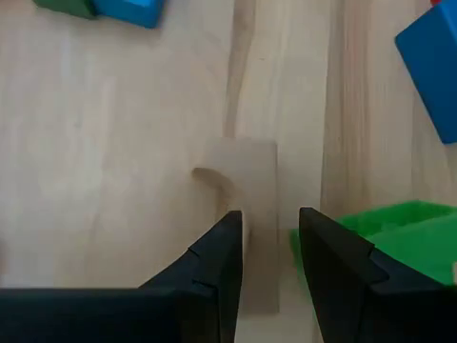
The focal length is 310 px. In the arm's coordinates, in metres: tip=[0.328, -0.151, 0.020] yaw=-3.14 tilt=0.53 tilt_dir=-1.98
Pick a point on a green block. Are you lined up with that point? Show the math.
Green block: at (389, 238)
Where the gripper would land: (255, 226)
Error right in the image ≈ 0.043 m
Error up in the image ≈ -0.004 m
Image right, in the arm's axes = (cos(yaw), sin(yaw)) = (cos(-3.14), sin(-3.14)) = (-1.000, -0.002)
Image up, in the arm's axes = (-sin(yaw), cos(yaw)) = (0.002, -1.000)
Move = error right * image right + error up * image up = 0.043 * (-1.000, -0.002) + (-0.004) * (0.002, -1.000) = (-0.043, 0.004) m
Target = tip + move = (0.328, -0.151) + (-0.043, 0.004) = (0.285, -0.147) m
Distance to move = sqrt((-0.043)^2 + 0.004^2) = 0.043 m
Lined up (within 0.02 m)? 0.043 >= 0.02, so no
